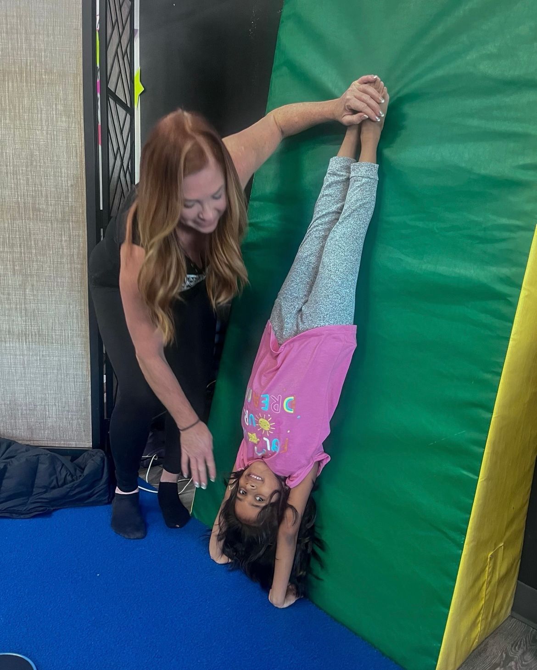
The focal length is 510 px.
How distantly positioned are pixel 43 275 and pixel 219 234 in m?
0.82

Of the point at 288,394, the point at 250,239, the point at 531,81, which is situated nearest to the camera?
the point at 531,81

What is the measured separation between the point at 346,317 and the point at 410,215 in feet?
0.86

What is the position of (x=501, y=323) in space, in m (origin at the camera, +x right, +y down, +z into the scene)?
(0.44, -0.02, 0.97)

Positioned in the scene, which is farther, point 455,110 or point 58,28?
point 58,28

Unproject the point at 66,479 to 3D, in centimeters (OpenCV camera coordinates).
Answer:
(-69, 49, 175)

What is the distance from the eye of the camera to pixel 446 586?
1.05 metres

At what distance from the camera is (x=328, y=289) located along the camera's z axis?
115 centimetres

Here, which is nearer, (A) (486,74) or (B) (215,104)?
(A) (486,74)

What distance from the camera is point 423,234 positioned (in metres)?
1.08

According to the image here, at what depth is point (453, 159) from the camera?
3.37 ft

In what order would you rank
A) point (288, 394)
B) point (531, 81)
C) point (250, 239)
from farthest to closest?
point (250, 239)
point (288, 394)
point (531, 81)

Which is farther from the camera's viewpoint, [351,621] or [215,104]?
[215,104]

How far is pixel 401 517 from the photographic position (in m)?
1.13

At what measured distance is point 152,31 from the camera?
1.77 m

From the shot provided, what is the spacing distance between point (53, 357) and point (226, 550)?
0.91 meters

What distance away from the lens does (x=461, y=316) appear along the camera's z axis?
1027 millimetres

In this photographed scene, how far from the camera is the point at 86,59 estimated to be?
1559 mm

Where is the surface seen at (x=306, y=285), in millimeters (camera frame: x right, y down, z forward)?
(91, -119, 1232)

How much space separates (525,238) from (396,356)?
36 centimetres

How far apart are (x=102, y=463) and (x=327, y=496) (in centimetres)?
90

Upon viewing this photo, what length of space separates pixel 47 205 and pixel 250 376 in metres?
0.92

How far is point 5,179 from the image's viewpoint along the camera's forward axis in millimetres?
1678
